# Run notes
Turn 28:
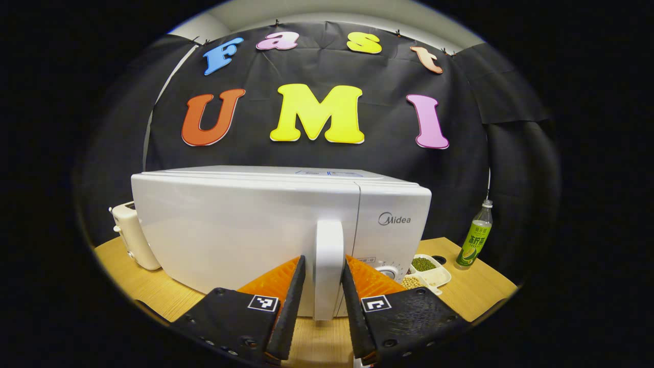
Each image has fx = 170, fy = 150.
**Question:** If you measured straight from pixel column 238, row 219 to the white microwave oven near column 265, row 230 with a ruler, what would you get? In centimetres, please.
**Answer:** 2.8 cm.

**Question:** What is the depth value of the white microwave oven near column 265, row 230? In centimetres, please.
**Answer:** 13.4 cm.

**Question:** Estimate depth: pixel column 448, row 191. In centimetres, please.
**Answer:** 53.9 cm.

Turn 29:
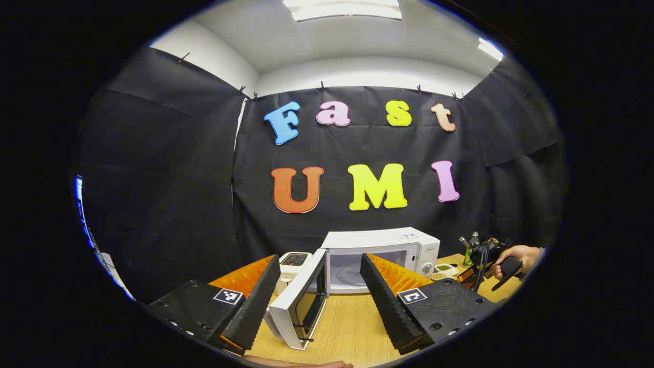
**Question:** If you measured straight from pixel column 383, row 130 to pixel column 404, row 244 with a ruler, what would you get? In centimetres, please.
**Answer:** 77.9 cm.

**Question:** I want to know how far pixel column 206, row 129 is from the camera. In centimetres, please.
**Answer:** 68.9 cm.

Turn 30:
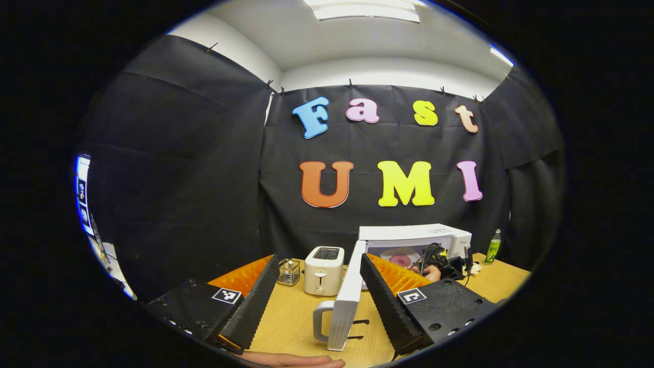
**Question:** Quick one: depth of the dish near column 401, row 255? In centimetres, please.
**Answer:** 41.2 cm.

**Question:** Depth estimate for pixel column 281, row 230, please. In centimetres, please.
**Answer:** 89.2 cm.

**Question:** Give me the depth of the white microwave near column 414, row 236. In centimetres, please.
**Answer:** 43.6 cm.

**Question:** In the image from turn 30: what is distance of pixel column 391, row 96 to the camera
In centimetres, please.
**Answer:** 92.2 cm.

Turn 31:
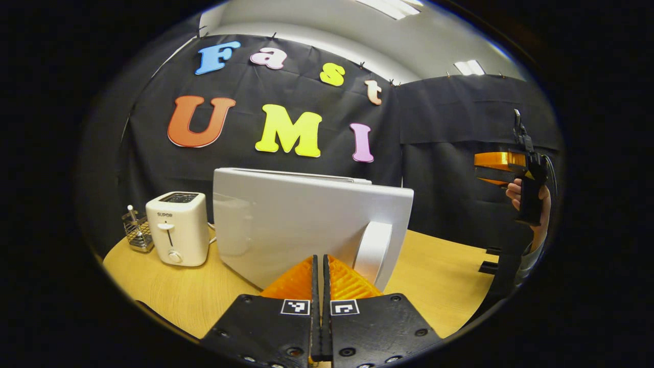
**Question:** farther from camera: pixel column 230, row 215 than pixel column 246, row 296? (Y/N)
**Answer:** Y.

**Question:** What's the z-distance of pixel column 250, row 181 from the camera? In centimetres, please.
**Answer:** 19.7 cm.

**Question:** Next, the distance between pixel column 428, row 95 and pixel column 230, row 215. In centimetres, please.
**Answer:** 146.2 cm.

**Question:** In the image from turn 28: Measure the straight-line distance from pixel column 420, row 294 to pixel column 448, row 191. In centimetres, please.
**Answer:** 66.5 cm.

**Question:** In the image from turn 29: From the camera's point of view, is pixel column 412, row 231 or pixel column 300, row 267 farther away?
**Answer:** Pixel column 412, row 231.

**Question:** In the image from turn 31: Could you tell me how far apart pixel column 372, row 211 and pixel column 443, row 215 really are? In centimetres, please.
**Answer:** 107.7 cm.

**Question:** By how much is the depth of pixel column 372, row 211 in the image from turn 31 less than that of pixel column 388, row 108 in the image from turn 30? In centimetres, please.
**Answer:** 77.7 cm.

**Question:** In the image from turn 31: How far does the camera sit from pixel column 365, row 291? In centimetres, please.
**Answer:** 8.1 cm.

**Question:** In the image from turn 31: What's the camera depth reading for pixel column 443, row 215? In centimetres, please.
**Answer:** 87.9 cm.

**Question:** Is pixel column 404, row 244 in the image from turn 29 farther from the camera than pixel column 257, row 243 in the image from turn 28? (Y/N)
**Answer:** Y.

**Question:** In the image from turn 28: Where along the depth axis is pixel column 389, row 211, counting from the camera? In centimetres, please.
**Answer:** 13.3 cm.

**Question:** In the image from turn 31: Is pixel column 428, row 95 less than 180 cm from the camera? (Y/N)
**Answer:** Y.

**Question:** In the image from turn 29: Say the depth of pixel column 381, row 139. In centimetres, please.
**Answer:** 91.1 cm.

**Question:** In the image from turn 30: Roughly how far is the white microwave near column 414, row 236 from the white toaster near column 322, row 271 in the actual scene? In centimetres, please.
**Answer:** 30.6 cm.

